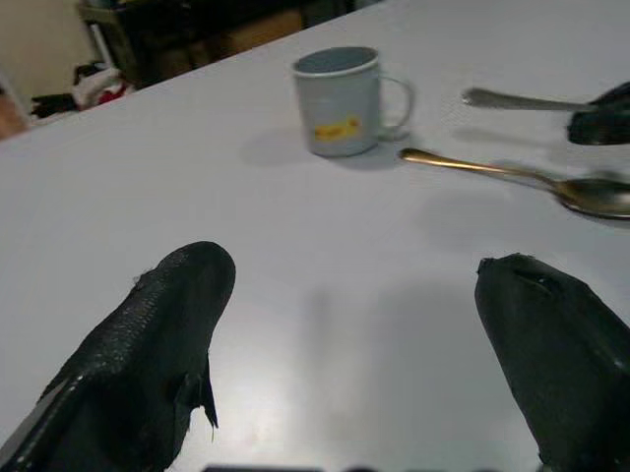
> Please compute the straight-line distance between the surface at column 543, row 300 and the surface at column 359, row 285. (Unit: inches)
6.6
> How far is the surface at column 363, row 261 to the surface at column 119, row 318 in inches?
8.0
> In this picture, how far from the camera is the surface at column 119, row 318 in inches?
2.6
> Find the real distance, not the image one, between the surface at column 475, row 171 and the surface at column 381, row 414. (Unit: inches)
8.6
